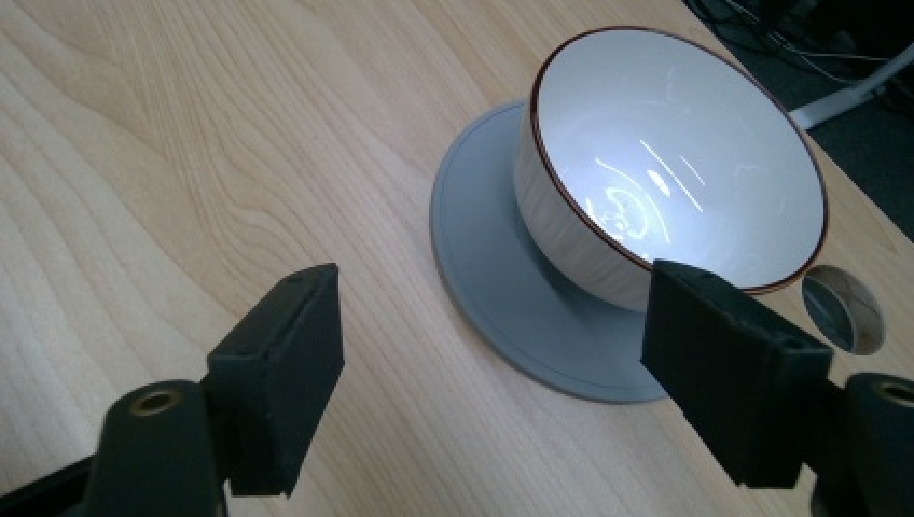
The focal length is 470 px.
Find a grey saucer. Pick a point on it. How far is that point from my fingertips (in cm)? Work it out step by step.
Where the fingertips would meet: at (493, 285), depth: about 11.2 cm
Grey saucer: at (565, 337), depth: about 19.6 cm
Ahead = object depth - fingertip depth = 19.6 - 11.2 = 8.4 cm
Right of the fingertips: about 3.7 cm
Down from the fingertips: about 2.7 cm
Straight-line distance = sqrt(ahead^2 + right^2 + down^2) = sqrt(8.4^2 + 3.7^2 + 2.7^2) = 9.6 cm
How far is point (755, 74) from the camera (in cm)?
150.9
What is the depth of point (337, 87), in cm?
22.8
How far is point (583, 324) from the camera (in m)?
0.200
